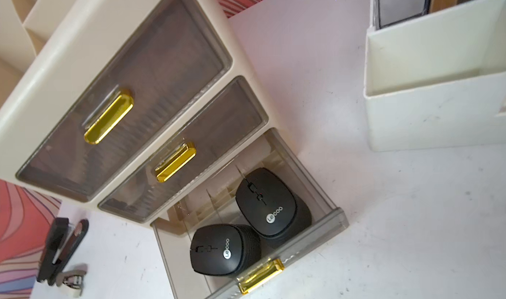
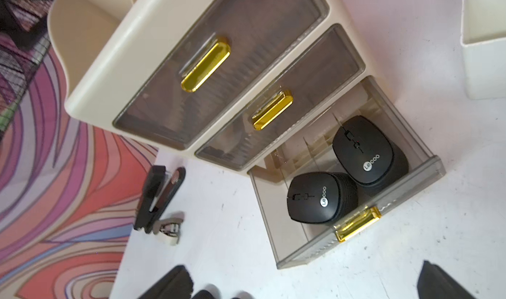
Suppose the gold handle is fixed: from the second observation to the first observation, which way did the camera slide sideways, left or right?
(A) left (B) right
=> B
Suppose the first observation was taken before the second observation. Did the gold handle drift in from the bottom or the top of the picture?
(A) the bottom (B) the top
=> A
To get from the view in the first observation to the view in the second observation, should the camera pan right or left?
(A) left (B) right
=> A
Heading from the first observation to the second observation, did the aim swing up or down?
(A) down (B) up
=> A
